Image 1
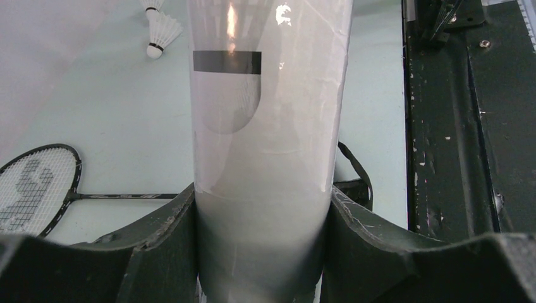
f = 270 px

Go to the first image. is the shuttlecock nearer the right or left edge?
Left.
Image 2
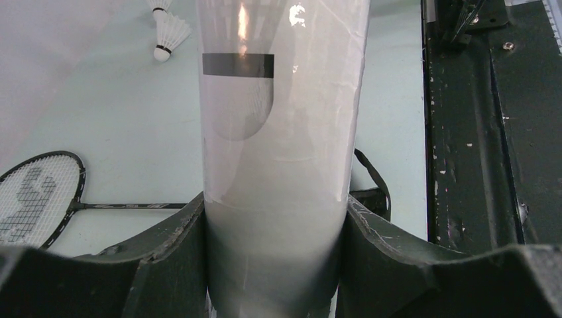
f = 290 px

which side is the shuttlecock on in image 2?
Left.
